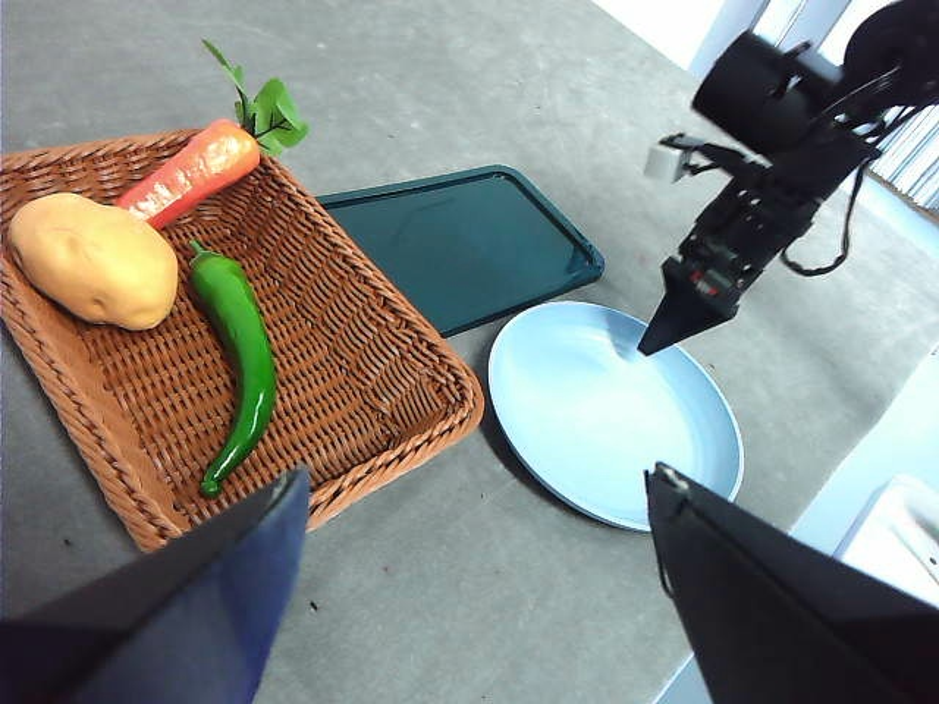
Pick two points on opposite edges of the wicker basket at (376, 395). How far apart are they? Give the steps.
Real span: about 19.9 cm
Edges: (54, 405), (342, 232)
Apparent span = sqrt((342 - 54)^2 + (405 - 232)^2) = 336 px
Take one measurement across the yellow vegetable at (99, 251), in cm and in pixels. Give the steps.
Real span: about 6.3 cm
Edges: (65, 306), (125, 210)
Apparent span = sqrt((125 - 65)^2 + (306 - 210)^2) = 113 px
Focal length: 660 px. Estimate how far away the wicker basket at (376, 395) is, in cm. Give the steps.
Distance from the camera = focal length * real span / apparent span = 660 * 19.9 / 336 = 39.1 cm
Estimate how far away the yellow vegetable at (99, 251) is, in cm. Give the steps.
Distance from the camera = focal length * real span / apparent span = 660 * 6.3 / 113 = 36.8 cm
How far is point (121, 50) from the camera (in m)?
0.599
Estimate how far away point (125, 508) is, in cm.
28.7
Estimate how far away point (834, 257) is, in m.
0.784
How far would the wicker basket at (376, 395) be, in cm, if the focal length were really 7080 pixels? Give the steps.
Distance from the camera = focal length * real span / apparent span = 7080 * 19.9 / 336 = 419.3 cm
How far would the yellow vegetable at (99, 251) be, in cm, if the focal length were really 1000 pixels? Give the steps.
Distance from the camera = focal length * real span / apparent span = 1000 * 6.3 / 113 = 55.8 cm
